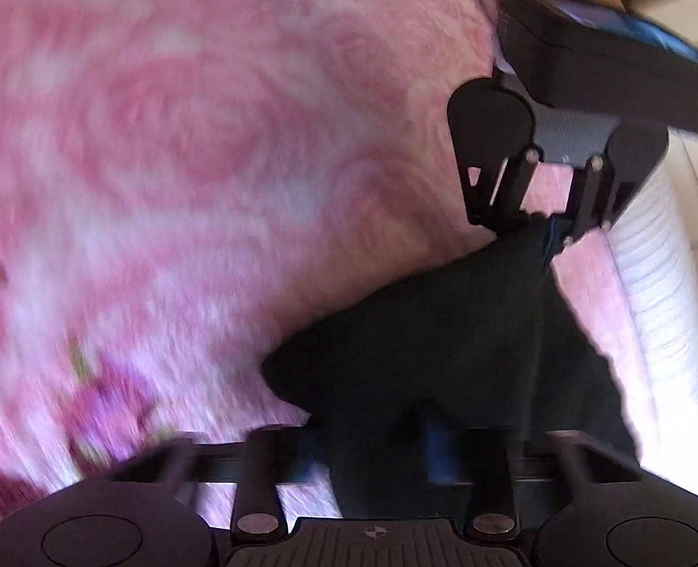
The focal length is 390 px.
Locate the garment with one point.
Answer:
(457, 348)

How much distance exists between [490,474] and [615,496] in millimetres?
26

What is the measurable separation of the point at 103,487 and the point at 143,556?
2.1 cm

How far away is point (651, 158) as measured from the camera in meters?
0.182

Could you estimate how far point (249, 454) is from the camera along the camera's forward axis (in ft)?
0.258

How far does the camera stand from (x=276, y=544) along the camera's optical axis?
0.051 m

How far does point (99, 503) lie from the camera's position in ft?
0.173

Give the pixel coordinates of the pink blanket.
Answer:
(188,155)

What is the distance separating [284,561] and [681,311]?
0.619 m

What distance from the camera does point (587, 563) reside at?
0.128 ft

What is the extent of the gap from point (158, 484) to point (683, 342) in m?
0.648

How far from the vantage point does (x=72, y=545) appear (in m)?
0.040

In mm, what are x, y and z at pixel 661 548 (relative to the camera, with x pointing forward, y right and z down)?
(36, 48, 40)

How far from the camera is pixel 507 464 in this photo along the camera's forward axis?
0.071 m

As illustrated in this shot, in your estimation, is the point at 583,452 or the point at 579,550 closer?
the point at 579,550

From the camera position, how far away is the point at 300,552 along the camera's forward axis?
0.048m

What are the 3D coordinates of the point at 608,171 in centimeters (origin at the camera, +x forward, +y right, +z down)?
(19.9, 15.7, -7.2)

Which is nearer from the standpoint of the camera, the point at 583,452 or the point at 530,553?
the point at 530,553
